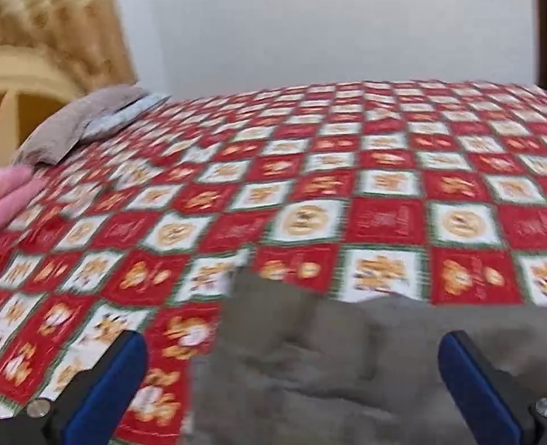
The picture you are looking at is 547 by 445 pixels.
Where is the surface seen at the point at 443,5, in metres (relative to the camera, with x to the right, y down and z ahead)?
(0.933, -1.231, 1.518)

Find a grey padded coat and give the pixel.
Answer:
(357, 415)

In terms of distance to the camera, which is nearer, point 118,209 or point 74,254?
point 74,254

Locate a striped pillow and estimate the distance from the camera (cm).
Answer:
[84,124], 107.7 cm

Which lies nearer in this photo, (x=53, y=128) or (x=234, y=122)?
(x=234, y=122)

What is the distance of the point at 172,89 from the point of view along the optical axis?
2.203 m

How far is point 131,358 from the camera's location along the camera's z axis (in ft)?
0.308

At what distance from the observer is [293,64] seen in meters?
1.940

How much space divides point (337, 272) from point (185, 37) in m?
2.168

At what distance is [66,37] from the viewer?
4.119 ft

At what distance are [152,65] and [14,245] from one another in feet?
5.889

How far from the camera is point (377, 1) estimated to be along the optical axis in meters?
1.620

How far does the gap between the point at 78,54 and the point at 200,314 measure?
1.575 m

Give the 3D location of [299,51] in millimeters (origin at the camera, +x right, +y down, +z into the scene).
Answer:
(142, -1012, 1890)

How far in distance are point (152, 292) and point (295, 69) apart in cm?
188.8

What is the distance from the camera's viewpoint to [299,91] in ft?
3.712

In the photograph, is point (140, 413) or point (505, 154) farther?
point (505, 154)

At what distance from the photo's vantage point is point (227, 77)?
2081mm

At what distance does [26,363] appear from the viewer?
11.19 inches
